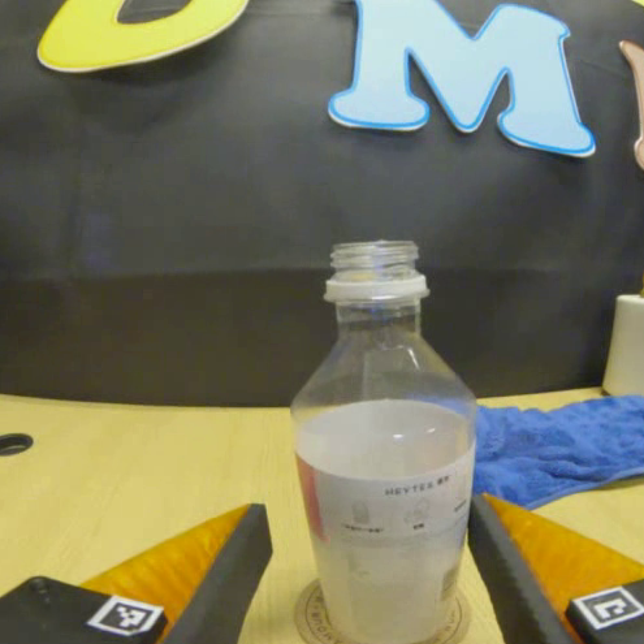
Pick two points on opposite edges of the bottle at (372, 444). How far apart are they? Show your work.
True size: about 5.5 cm
Edges: (296, 443), (474, 447)
Apparent size = sqrt((474 - 296)^2 + (447 - 443)^2) = 178 px
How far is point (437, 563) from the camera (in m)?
0.122
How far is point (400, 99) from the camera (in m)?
0.436
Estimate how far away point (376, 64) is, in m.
0.423
